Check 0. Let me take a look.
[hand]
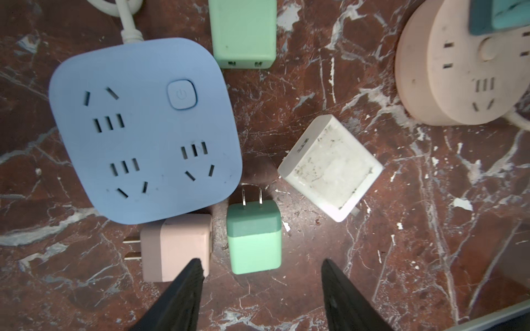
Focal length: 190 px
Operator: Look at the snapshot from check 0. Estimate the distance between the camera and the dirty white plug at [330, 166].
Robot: 5.2 inches
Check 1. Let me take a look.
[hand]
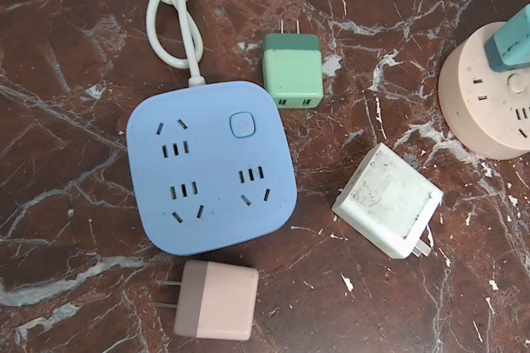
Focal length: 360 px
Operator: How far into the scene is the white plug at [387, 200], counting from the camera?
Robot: 9.6 inches
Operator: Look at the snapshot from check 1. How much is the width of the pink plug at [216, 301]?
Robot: 1.8 inches
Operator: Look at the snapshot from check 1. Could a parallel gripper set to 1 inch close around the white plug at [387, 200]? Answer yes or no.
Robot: no
